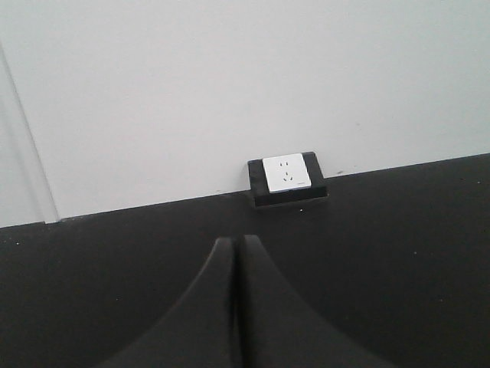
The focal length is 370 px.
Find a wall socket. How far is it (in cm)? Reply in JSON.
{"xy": [286, 172], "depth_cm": 76.7}
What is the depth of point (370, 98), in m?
0.782
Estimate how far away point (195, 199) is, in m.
0.810
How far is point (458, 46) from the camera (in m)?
0.756
